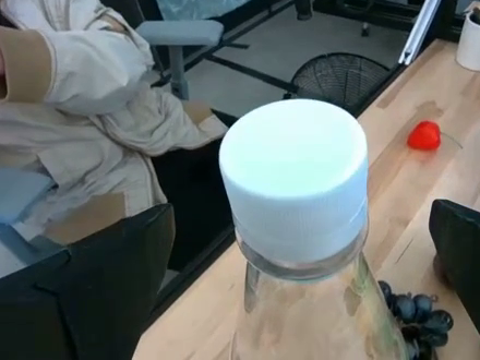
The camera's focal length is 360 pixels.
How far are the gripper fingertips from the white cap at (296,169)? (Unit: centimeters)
Roughly 4.7 centimeters.
